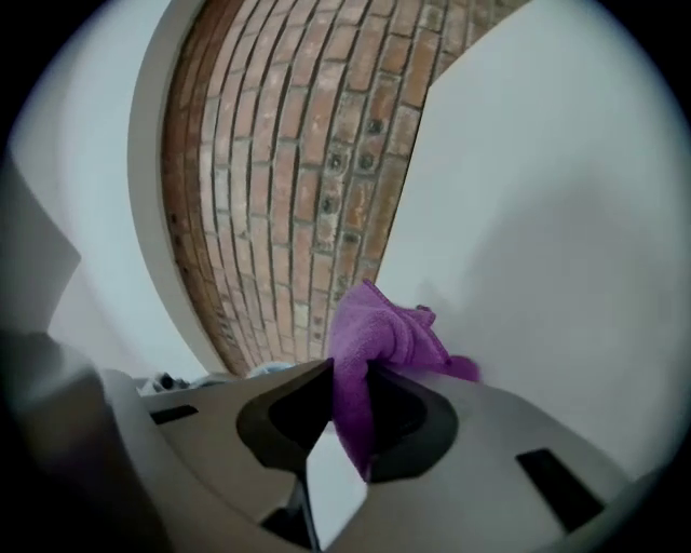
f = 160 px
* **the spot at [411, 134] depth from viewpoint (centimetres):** 26.0
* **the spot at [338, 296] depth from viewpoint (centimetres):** 47.9
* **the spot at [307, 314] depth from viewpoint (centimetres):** 52.5
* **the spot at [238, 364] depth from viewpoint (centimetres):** 76.4
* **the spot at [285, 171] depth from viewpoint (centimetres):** 31.1
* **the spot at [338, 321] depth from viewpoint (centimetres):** 11.9
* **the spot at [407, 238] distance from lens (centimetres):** 28.5
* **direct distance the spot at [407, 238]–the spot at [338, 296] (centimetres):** 27.0
